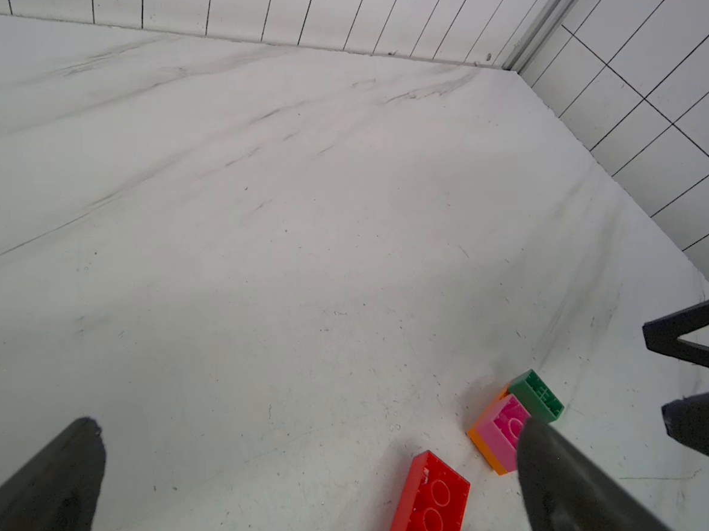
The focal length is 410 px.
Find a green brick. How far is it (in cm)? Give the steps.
Position in the image: (529, 389)
Endpoints: (516, 377), (557, 417)
Span in pixels = √((557 − 516)² + (417 − 377)²) = 57 px
Real span ≈ 3.9 cm
Depth = focal length × real span ÷ span in pixels = 410 × 3.9 ÷ 57 = 28.1 cm
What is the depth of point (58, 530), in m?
0.08
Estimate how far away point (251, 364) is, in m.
0.27
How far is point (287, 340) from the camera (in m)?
0.29
